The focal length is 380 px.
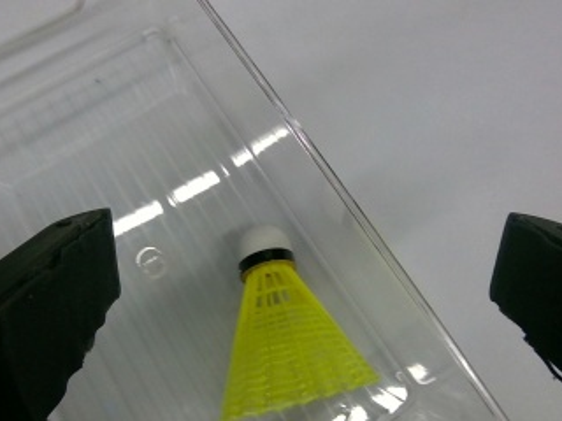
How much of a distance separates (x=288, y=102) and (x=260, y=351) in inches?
5.30

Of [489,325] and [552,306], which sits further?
[489,325]

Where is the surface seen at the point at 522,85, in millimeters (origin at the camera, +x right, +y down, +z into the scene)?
(143, -75, 229)

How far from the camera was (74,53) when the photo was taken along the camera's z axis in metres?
0.22

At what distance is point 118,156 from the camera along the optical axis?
0.21m

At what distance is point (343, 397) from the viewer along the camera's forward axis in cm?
18.5

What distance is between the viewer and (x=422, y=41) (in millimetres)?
232

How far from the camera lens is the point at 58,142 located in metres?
0.21

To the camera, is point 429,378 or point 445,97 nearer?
point 429,378

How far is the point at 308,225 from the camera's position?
203 mm

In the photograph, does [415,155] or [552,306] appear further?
[415,155]

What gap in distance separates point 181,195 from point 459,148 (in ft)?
0.51

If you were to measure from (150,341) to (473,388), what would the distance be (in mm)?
161

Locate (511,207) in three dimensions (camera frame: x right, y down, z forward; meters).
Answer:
(0.126, -0.001, 0.211)

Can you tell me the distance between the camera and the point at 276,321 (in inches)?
6.96

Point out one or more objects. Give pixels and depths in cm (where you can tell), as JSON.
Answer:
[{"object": "clear tray", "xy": [55, 132]}, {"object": "yellow shuttlecock", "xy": [292, 349], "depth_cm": 17.4}]

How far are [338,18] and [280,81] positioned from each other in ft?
0.18

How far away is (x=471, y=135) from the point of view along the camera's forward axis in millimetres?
220
